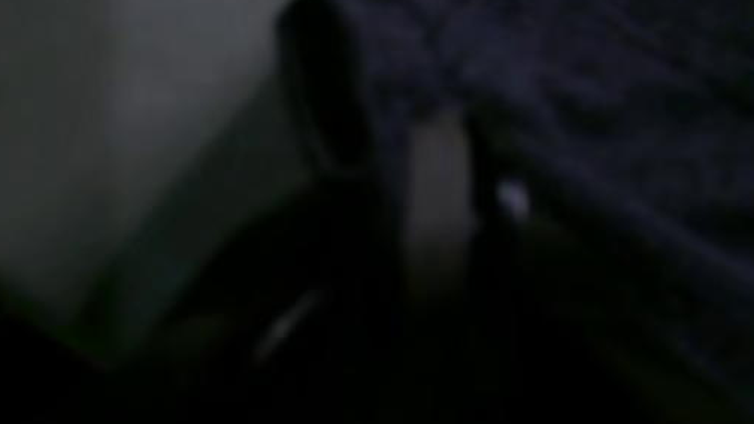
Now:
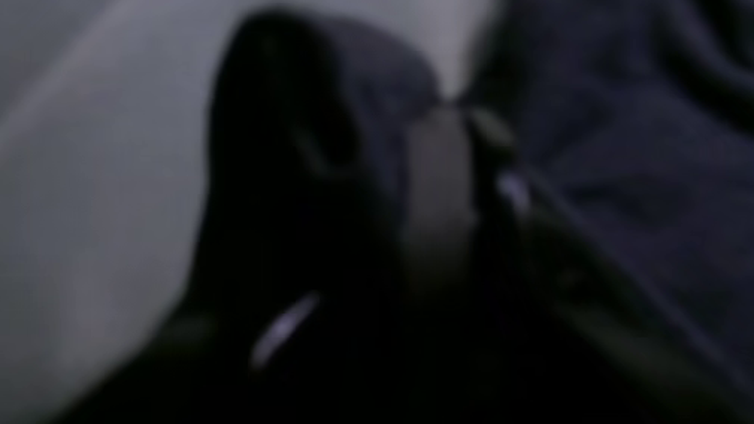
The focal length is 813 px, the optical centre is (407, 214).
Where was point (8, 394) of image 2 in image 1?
out of view
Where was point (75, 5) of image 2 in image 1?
out of view
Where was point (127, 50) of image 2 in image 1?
out of view
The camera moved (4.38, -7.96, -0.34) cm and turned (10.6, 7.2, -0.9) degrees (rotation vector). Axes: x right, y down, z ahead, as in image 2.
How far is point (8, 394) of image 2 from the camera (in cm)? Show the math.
Same point in image 1: out of view, so can't triangulate
Estimated depth: about 18.6 cm
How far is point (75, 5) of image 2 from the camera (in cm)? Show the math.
Same point in image 1: out of view, so can't triangulate
Estimated depth: about 22.3 cm
